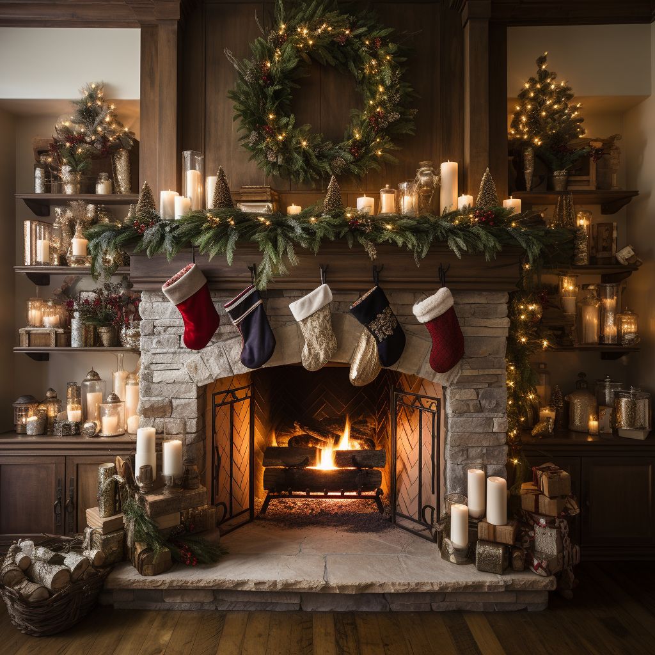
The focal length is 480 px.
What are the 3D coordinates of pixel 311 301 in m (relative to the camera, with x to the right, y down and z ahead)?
(-0.08, -0.13, 2.45)

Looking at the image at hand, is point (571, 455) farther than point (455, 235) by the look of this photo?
Yes

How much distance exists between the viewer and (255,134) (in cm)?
277

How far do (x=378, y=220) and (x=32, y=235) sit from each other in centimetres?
227

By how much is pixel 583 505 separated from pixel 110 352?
3156mm

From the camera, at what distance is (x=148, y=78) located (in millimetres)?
2896

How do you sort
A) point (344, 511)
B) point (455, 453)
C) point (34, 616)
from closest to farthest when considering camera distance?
point (34, 616) → point (455, 453) → point (344, 511)

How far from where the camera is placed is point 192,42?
115 inches

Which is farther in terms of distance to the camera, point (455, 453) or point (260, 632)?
point (455, 453)

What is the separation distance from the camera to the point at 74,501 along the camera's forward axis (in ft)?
9.41

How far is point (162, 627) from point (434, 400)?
179cm

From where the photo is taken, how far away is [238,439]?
3.04 m

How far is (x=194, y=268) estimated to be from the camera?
2420 mm

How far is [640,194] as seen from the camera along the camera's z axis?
3.23 meters

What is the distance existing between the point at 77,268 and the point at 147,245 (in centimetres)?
86

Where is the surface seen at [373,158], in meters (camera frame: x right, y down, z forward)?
(0.27, -1.00, 2.85)

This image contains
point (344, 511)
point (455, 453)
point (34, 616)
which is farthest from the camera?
point (344, 511)

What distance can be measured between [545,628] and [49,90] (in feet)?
13.7

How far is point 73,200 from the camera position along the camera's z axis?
3.20 meters

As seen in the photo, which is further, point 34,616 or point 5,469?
point 5,469

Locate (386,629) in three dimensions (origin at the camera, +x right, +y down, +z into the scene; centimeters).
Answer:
(28, 141, 224)

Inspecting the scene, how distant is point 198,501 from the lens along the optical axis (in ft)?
8.32

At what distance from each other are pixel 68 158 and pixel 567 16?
130 inches
